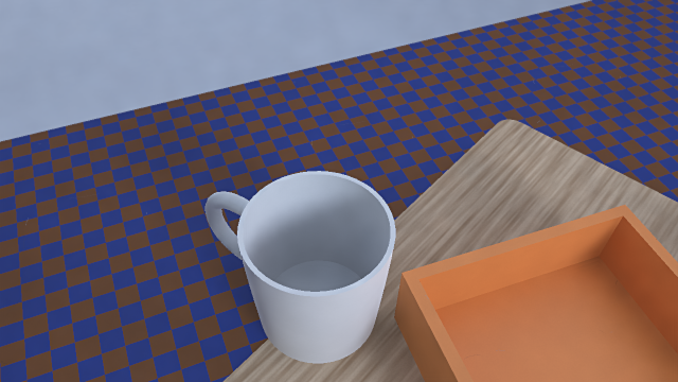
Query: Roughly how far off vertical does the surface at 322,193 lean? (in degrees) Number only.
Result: 3
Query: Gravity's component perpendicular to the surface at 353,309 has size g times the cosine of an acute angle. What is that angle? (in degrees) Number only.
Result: 87
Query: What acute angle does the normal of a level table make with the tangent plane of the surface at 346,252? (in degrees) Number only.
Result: 4
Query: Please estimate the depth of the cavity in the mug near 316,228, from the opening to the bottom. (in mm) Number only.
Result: 79
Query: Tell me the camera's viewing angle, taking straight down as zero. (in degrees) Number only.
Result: 42
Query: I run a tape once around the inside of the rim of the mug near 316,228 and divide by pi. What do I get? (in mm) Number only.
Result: 78
